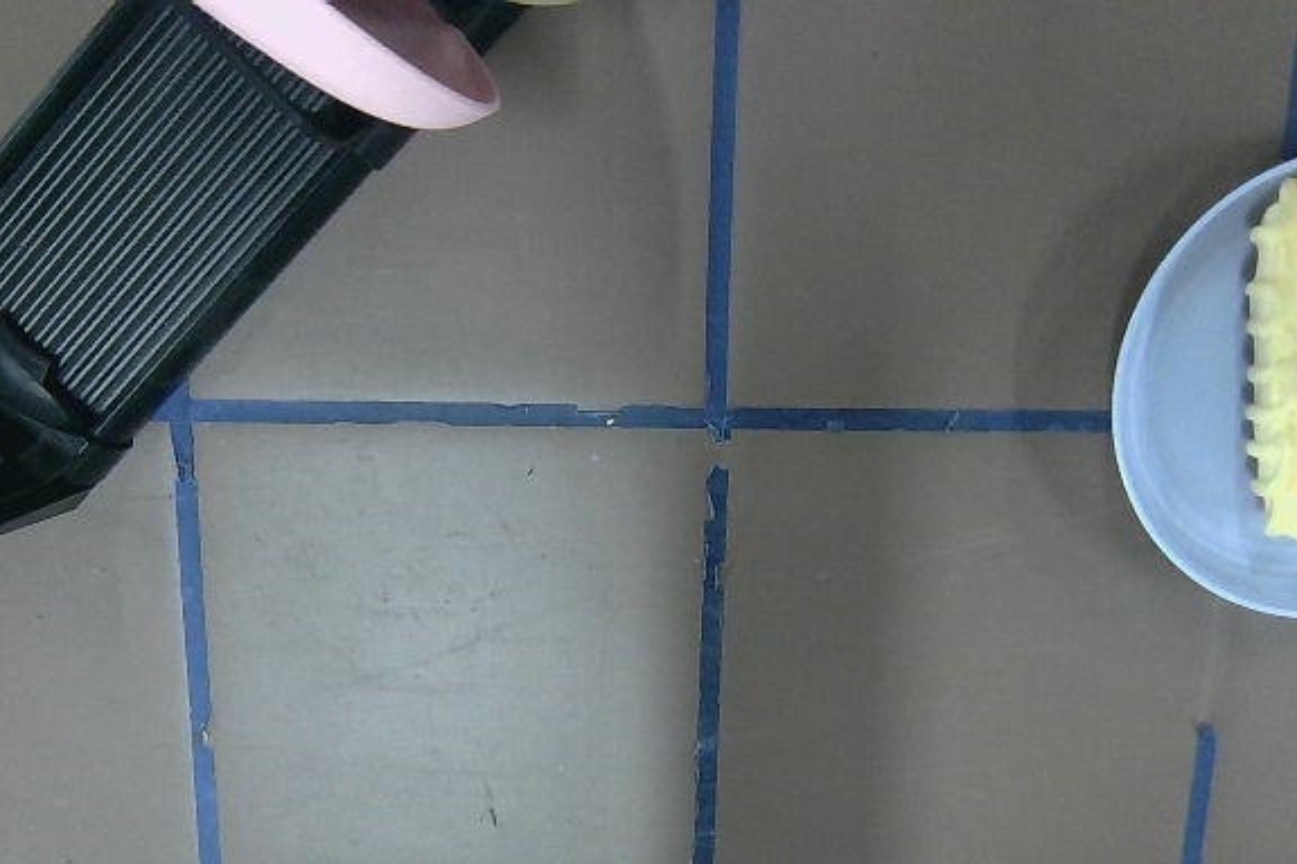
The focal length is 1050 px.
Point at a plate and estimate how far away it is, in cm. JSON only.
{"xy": [1187, 348], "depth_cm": 45.7}
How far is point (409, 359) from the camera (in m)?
0.462
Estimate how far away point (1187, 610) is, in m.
0.487
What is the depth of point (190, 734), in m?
0.499
